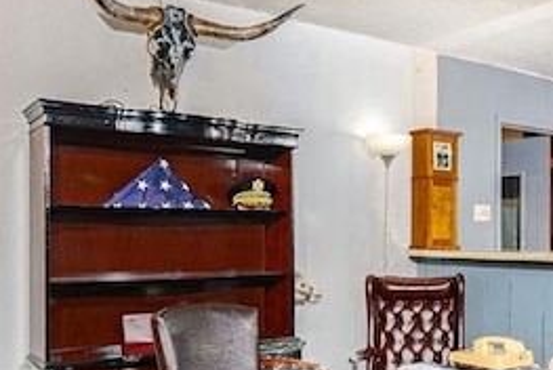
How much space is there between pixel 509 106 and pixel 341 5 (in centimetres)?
187

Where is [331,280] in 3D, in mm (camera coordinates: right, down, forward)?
(353, 610, 4391)

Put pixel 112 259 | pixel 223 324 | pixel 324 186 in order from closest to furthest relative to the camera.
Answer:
pixel 223 324 → pixel 112 259 → pixel 324 186

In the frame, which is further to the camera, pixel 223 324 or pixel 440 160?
pixel 440 160

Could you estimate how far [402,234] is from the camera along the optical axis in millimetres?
4700

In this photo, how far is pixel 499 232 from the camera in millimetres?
5196

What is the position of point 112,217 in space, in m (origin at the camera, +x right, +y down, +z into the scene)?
(-0.81, 0.18, 3.67)

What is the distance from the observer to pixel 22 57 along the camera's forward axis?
363 cm

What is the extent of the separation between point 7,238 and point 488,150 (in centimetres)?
330

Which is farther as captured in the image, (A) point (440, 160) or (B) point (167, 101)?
(A) point (440, 160)

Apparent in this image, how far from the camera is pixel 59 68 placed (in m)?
3.73

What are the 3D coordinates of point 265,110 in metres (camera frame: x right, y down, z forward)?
(-0.04, -0.42, 4.26)

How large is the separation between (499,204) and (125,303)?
289 centimetres

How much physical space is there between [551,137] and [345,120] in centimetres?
217

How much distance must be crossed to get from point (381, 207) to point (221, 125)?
1439 mm

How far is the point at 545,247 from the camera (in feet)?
18.3

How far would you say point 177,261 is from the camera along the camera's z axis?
3.83 meters

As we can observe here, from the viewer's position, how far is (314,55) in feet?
14.7

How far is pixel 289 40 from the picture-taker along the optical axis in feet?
14.4

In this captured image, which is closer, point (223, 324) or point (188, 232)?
point (223, 324)

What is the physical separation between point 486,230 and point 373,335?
5.48 feet

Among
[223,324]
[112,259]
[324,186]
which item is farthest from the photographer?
[324,186]

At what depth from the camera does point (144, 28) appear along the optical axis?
384 centimetres
